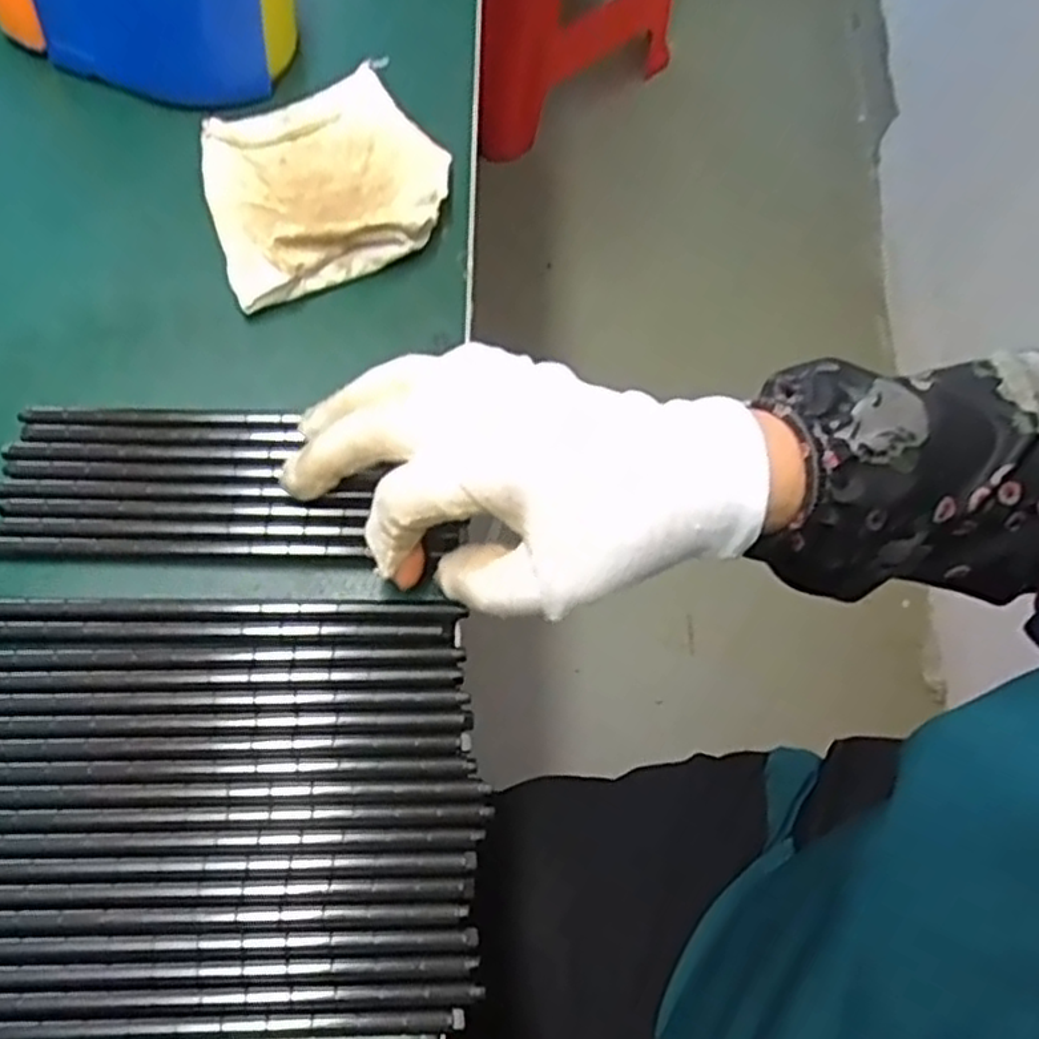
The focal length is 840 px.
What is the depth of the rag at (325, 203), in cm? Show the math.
Endpoints: (217, 238), (451, 154)
Actual size ≈ 10.4 cm
Size in pixels = √((451 - 217)² + (238 - 154)²) = 249 px
Depth = focal length × actual size / size in pixels = 840 × 10.4 / 249 = 35.1 cm
